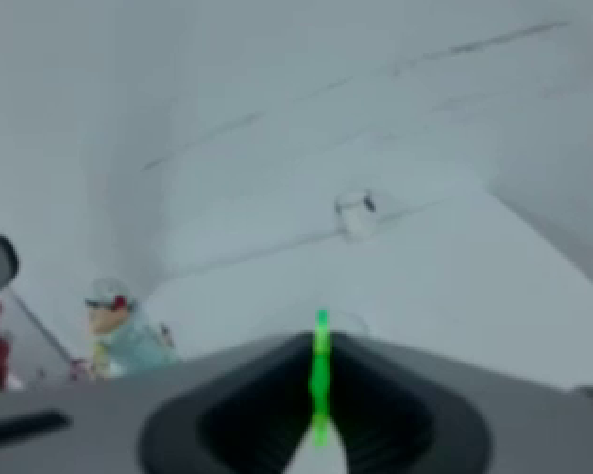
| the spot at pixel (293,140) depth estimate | 21.8 in |
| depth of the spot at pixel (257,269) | 26.0 in |
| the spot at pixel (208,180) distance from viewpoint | 24.8 in |
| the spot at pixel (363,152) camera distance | 21.4 in |
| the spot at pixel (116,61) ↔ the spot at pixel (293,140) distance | 17.3 in |
